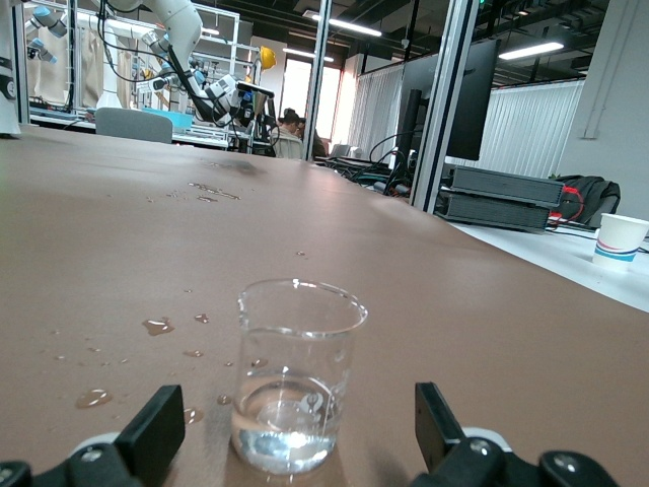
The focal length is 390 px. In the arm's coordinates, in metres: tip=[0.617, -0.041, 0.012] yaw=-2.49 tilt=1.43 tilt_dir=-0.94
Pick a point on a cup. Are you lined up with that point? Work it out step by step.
Cup: pixel (280, 395)
Where the gripper would land if it went straight down: (300, 388)
Error right in the picture: about -0.009 m
Error up in the picture: about -0.010 m
Picture right, in the arm's axes = (cos(yaw), sin(yaw)) = (cos(-2.49), sin(-2.49)) = (-0.795, -0.606)
Picture up, in the arm's axes = (-sin(yaw), cos(yaw)) = (0.606, -0.795)
Move = error right * picture right + error up * picture up = -0.009 * (-0.795, -0.606) + (-0.010) * (0.606, -0.795) = (0.001, 0.013) m
Target = tip + move = (0.617, -0.041) + (0.001, 0.013) = (0.618, -0.028) m
Length of the move = sqrt(0.001^2 + 0.013^2) = 0.013 m
Lined up (within 0.02 m)? 0.013 < 0.02, so yes
